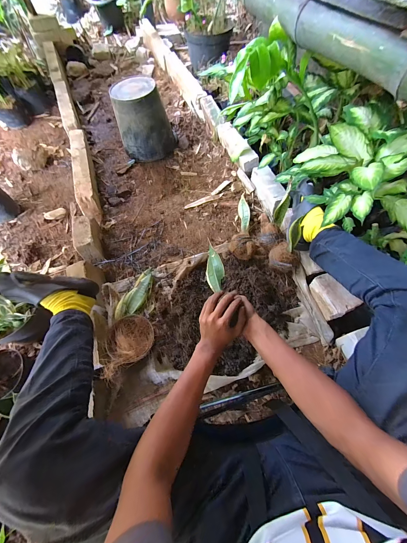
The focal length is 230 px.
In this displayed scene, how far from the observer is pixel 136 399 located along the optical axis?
2.366 ft

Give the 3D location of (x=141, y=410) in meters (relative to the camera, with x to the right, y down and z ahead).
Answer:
(-0.185, 0.417, 0.697)

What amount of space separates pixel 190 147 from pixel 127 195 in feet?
1.72

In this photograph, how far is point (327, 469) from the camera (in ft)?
1.30

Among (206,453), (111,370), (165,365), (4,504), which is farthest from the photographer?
(165,365)

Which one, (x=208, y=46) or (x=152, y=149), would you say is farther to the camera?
(x=208, y=46)

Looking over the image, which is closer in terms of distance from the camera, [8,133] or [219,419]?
[219,419]

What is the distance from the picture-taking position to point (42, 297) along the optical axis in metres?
0.67

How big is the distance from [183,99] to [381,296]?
71.93 inches

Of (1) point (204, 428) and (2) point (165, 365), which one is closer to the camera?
(1) point (204, 428)

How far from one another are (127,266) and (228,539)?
2.832ft

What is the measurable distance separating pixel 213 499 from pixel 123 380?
17.68 inches

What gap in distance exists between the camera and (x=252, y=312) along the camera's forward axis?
529mm

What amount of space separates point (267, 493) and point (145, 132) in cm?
148.1

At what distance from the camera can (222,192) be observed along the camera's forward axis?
1.19m

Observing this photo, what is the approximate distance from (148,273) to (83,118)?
56.12 inches

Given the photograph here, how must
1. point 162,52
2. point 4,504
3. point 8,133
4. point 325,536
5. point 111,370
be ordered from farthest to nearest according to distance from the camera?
1. point 162,52
2. point 8,133
3. point 111,370
4. point 4,504
5. point 325,536

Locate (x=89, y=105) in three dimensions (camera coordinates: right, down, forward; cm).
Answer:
(-84.5, -123.4, 167.6)

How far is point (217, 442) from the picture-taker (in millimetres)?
428

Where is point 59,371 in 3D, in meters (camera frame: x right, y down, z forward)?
(-0.301, 0.209, 0.486)

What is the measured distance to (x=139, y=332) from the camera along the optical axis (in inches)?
28.22

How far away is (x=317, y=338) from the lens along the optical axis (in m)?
0.80

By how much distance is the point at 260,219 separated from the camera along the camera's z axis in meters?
1.05
